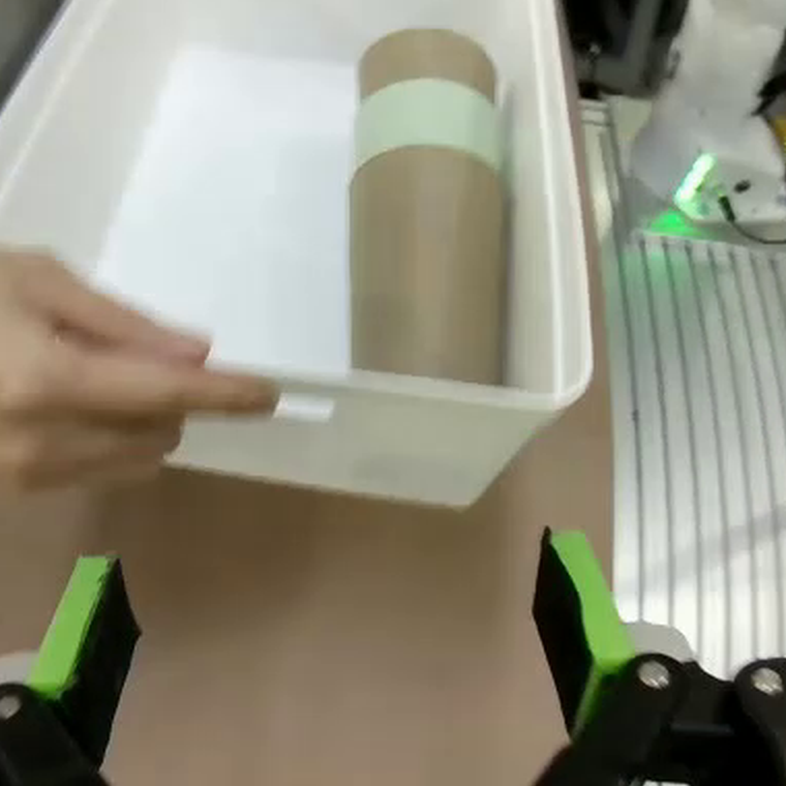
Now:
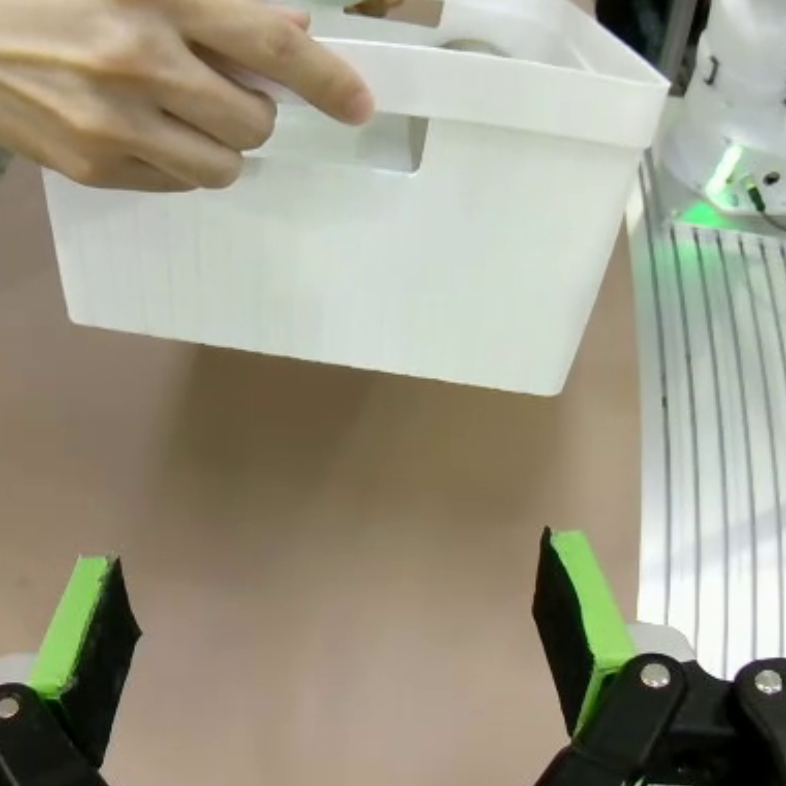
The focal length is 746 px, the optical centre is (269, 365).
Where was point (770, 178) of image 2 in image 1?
[740, 187]
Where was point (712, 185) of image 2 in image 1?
[681, 193]
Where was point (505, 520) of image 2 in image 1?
[480, 551]
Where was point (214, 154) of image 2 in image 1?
moved
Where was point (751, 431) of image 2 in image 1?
[723, 444]
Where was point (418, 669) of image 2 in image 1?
[396, 703]
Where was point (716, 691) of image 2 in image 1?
on the gripper
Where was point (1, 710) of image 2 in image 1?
on the gripper
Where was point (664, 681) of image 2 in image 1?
on the gripper
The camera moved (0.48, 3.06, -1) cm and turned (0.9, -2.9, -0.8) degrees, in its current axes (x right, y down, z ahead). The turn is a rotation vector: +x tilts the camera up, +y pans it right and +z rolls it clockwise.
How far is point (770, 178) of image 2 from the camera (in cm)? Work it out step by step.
Same point in image 1: (740, 187)
Lens distortion: too large to triangulate
Depth ≈ 74.1 cm
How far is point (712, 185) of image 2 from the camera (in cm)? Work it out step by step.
Same point in image 1: (681, 193)
Lens distortion: too large to triangulate
Depth ≈ 77.0 cm
